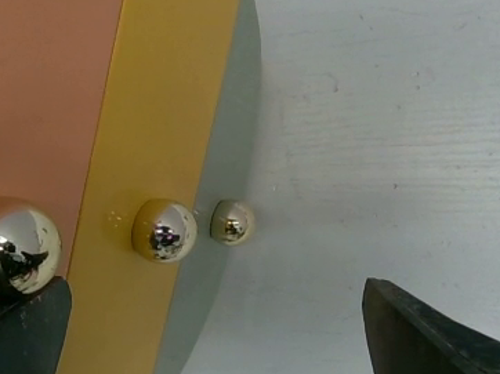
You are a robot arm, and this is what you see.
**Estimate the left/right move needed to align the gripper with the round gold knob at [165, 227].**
Maybe 1.7 cm to the left.

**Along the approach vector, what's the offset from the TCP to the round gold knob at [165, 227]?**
Estimated 3.3 cm.

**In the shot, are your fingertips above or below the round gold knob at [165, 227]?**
In the shot, the fingertips are below the round gold knob at [165, 227].

